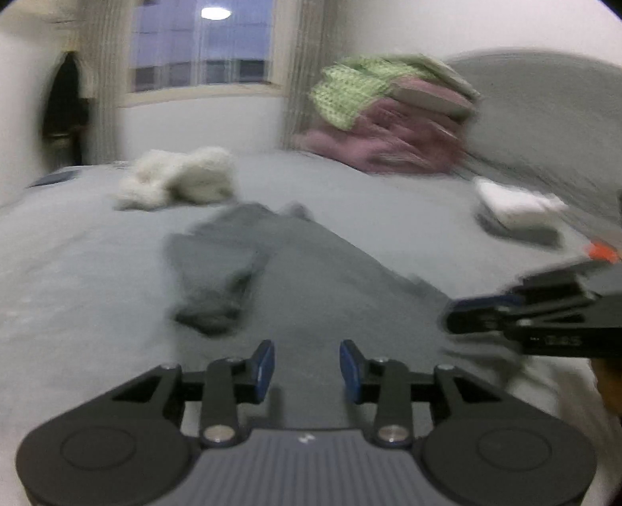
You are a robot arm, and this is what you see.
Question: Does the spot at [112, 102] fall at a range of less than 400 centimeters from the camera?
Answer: yes

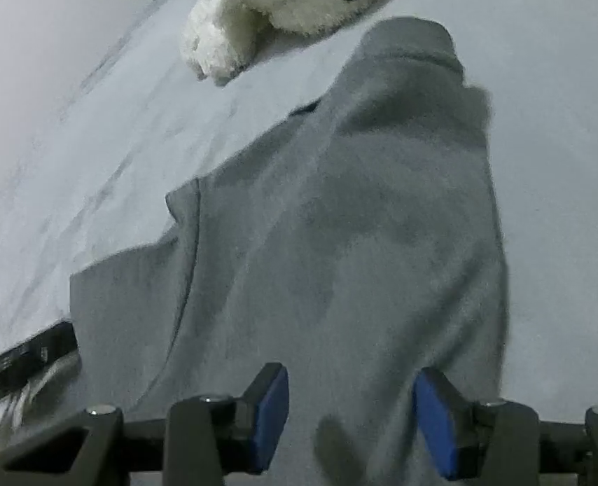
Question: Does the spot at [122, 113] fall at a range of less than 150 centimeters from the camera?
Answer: yes

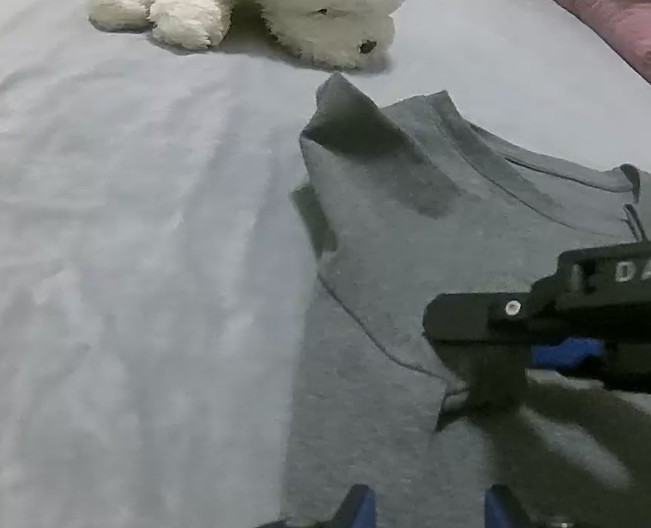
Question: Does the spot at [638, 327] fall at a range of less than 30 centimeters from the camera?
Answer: yes

